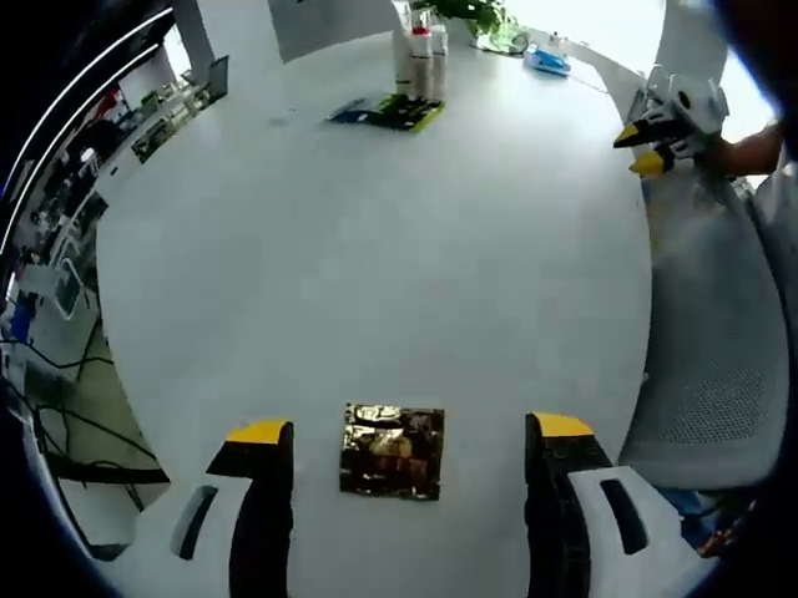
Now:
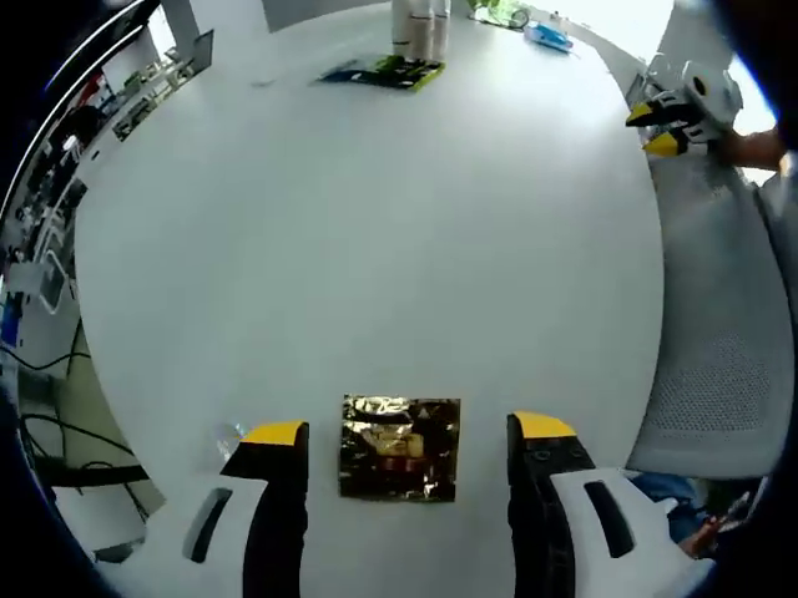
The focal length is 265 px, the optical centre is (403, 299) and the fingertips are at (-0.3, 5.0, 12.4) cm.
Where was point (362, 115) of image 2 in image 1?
[367, 155]
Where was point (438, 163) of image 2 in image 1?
[436, 201]
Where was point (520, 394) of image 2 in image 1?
[510, 404]
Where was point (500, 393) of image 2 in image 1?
[491, 403]
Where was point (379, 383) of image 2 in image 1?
[378, 390]
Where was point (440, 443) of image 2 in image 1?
[426, 447]
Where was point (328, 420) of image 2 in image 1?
[331, 424]
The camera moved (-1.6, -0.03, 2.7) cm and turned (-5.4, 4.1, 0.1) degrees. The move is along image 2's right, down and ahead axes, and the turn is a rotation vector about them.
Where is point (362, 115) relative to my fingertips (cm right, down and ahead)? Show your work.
In image 1: (367, 155)
Lens distortion: too large to triangulate
Depth by eye ≈ 21.9 cm
Right of the camera ≈ -4.2 cm
Down from the camera ≈ -18.6 cm
From the fingertips = (right, down, depth) - fingertips = (-4.2, -18.6, 21.9) - (-0.3, 5.0, 12.4) = (-3.9, -23.6, 9.5) cm
Would closing now pinch that exact spot? no
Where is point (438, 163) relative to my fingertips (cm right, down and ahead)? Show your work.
In image 1: (436, 201)
Lens distortion: too large to triangulate
Depth by eye ≈ 19.4 cm
Right of the camera ≈ 2.8 cm
Down from the camera ≈ -11.0 cm
From the fingertips = (right, down, depth) - fingertips = (2.8, -11.0, 19.4) - (-0.3, 5.0, 12.4) = (3.1, -16.0, 7.0) cm
Would closing now pinch that exact spot? no
